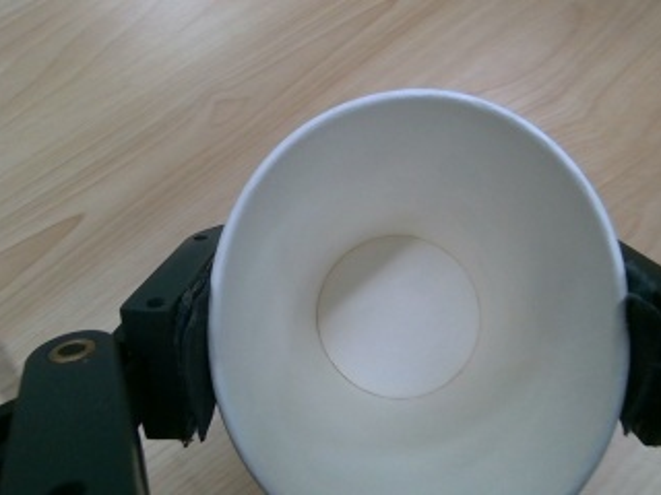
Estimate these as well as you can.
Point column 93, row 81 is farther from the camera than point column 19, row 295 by 3.0 cm.
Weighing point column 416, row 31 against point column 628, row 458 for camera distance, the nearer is point column 628, row 458.
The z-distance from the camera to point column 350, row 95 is 20.2 cm.
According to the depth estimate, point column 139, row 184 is 18.7 cm from the camera.
